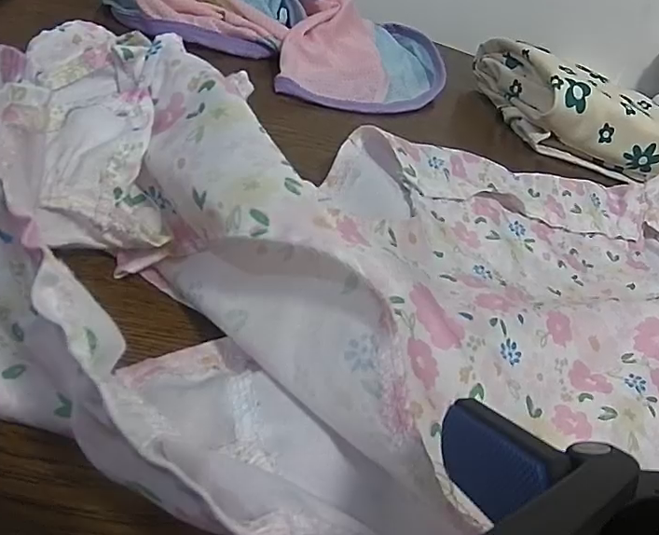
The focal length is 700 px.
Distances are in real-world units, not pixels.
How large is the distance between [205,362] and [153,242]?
4.3 cm

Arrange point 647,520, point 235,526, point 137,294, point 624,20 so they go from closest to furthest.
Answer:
point 647,520 → point 235,526 → point 137,294 → point 624,20

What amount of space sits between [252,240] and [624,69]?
686mm

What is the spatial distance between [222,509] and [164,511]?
0.058 feet

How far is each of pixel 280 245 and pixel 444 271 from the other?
4.67 inches

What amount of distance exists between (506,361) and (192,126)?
0.128 metres

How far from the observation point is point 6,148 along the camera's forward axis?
0.570 ft

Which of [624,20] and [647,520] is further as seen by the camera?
[624,20]

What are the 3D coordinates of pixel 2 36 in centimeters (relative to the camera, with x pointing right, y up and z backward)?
(-17.4, 12.5, -32.8)

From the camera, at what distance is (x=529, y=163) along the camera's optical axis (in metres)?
0.444

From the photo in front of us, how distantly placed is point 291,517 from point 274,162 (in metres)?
0.095

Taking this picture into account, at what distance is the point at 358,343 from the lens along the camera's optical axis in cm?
16.7

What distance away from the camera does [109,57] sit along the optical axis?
23.8cm

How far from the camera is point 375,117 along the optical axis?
0.409 meters

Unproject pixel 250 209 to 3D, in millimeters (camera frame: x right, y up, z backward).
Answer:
(-20, 15, -176)

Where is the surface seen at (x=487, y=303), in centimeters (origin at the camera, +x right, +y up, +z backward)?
(5.8, -1.3, -24.7)

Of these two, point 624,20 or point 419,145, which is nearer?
point 419,145

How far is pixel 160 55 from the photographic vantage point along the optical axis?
0.749ft

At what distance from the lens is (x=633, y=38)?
0.695 m

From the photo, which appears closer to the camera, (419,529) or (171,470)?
(171,470)

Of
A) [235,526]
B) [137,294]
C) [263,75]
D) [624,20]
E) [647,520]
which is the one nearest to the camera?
[647,520]

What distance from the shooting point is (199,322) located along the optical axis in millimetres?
205

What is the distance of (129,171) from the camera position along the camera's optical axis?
208mm
